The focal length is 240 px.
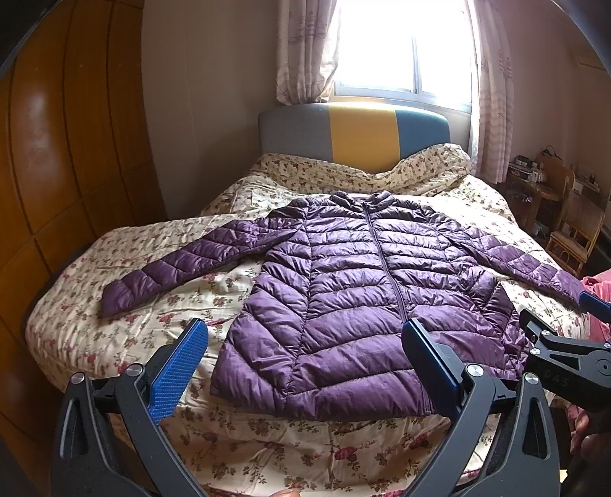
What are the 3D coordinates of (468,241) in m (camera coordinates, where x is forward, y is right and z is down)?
(0.456, 0.381, -0.032)

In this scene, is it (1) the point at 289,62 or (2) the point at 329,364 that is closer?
(2) the point at 329,364

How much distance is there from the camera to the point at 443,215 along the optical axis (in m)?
0.61

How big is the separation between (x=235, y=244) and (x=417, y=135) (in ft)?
3.96

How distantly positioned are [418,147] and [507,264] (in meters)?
1.01

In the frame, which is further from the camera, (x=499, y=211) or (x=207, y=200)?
(x=207, y=200)

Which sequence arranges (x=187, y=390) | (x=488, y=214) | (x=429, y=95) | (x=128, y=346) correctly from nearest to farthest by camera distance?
(x=187, y=390)
(x=128, y=346)
(x=488, y=214)
(x=429, y=95)

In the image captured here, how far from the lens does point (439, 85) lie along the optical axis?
1.17 metres

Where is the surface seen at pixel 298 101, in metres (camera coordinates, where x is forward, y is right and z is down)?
(1.175, -0.039, -0.906)

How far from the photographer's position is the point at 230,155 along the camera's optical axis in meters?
1.49

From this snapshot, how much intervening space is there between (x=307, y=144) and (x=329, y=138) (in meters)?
0.12

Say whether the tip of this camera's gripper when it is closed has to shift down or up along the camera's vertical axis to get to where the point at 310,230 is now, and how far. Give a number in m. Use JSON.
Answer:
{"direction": "up", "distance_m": 0.092}

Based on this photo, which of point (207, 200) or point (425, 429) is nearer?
point (425, 429)

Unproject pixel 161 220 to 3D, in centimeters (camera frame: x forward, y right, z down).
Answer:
(166.9, -118.8, -29.0)

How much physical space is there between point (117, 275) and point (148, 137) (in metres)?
1.49

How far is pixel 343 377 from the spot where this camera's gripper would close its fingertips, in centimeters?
15.0

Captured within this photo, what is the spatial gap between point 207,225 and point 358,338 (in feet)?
1.74

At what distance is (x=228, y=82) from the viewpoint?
1195mm

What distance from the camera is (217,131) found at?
1385mm

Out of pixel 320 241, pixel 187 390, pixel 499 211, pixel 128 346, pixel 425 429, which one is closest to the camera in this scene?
pixel 425 429

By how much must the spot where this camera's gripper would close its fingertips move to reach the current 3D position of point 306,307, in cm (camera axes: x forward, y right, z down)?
(21.7, 0.2, 4.3)

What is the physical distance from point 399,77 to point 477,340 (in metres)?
1.71

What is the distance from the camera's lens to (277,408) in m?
0.22

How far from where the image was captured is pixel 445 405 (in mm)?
61

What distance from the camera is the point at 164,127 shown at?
1335mm

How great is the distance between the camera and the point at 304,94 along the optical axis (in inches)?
44.84

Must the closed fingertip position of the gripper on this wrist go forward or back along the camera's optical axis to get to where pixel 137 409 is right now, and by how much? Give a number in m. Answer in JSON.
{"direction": "back", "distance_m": 0.085}
